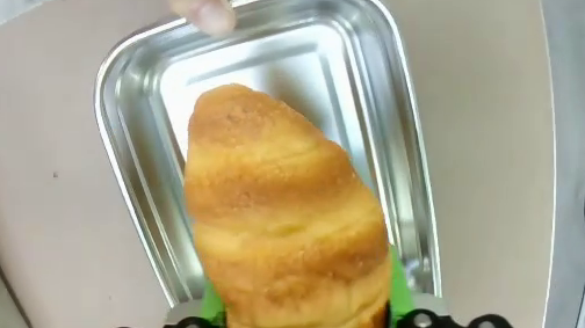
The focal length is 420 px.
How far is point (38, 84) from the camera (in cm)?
20.5
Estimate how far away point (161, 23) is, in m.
0.149
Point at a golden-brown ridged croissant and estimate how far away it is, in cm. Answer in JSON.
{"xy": [284, 237], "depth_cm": 10.2}
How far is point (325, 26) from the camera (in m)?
0.201
